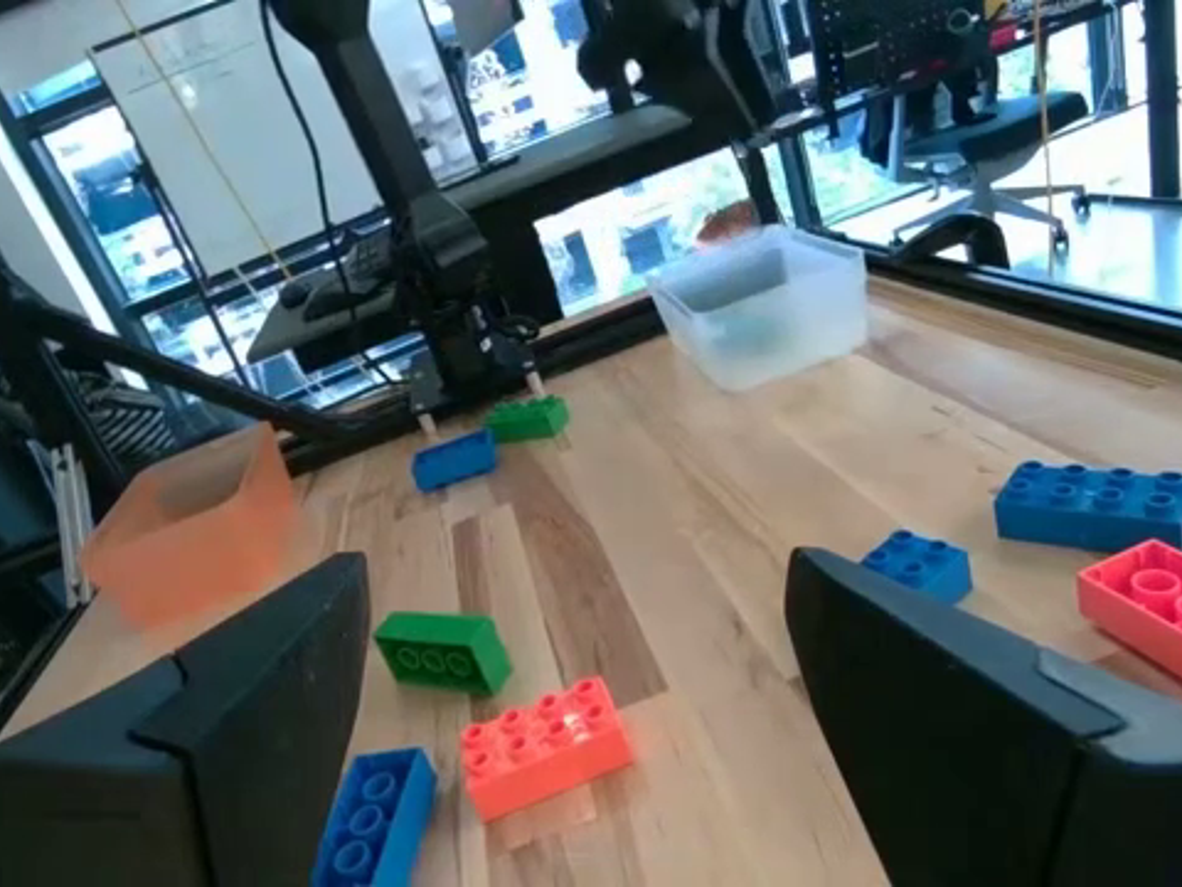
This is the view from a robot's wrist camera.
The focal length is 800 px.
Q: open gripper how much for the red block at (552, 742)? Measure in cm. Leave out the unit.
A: 3.4
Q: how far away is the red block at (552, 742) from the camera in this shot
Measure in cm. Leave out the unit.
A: 31.0
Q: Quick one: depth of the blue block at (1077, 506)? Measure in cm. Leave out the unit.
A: 32.5
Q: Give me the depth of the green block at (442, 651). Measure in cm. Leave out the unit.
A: 38.3
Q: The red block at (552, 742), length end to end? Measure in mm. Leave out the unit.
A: 64
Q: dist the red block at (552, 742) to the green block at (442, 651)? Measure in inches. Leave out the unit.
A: 3.5
